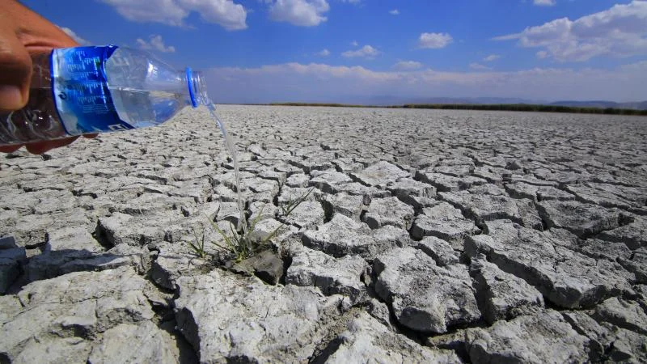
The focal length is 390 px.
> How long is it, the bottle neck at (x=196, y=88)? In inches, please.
1.3
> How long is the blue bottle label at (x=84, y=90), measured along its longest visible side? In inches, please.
2.6
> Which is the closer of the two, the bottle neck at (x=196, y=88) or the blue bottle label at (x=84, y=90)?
blue bottle label
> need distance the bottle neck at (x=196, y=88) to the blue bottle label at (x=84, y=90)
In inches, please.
3.4
